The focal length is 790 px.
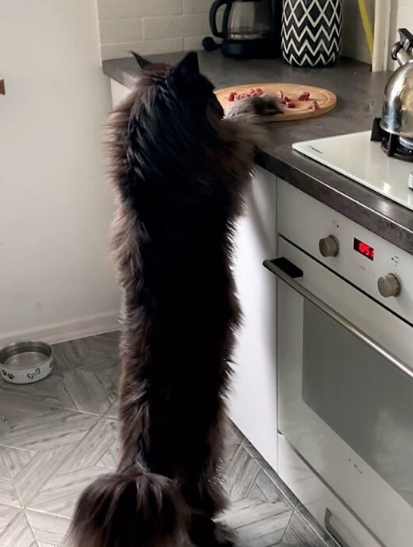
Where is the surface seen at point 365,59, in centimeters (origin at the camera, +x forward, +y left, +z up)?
(228, -46, 62)

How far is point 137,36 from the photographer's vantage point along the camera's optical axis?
7.71ft

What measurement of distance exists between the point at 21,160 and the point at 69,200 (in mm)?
199

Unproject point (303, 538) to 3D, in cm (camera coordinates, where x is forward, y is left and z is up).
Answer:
(182, -22, -61)

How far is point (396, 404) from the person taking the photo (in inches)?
52.5

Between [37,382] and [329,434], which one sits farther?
[37,382]

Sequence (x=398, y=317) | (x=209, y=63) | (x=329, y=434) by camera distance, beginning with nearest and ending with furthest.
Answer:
(x=398, y=317)
(x=329, y=434)
(x=209, y=63)

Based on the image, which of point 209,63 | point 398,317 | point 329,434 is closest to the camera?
point 398,317

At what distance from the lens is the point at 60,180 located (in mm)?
2448

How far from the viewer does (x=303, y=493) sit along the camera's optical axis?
5.82 feet

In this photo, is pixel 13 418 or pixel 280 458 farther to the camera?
pixel 13 418

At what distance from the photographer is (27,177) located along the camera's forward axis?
2.40 meters

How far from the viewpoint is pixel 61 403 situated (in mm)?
2337

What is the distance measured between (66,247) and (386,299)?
4.81 feet

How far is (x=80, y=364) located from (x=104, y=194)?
0.55m

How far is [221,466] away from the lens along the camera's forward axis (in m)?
1.73

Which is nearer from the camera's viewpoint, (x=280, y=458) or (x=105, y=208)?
(x=280, y=458)

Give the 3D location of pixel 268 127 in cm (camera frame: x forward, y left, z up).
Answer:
(167, -13, 31)

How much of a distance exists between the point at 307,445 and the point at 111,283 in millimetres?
1160

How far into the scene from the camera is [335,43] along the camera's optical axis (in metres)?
2.19

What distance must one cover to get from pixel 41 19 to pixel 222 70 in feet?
1.79

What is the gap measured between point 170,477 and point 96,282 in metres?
1.22

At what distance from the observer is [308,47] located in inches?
85.7
